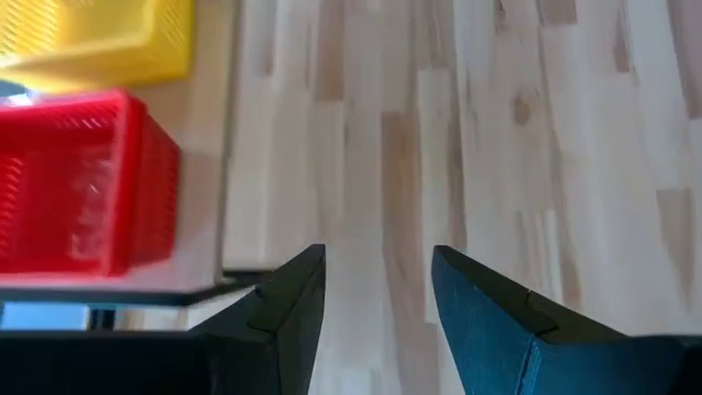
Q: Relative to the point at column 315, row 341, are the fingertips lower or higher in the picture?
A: higher
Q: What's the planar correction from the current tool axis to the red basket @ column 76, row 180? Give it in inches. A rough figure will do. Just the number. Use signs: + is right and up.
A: [-9, -1]
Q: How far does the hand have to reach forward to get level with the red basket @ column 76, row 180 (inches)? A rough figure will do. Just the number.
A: 7
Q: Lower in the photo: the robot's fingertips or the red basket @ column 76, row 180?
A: the robot's fingertips
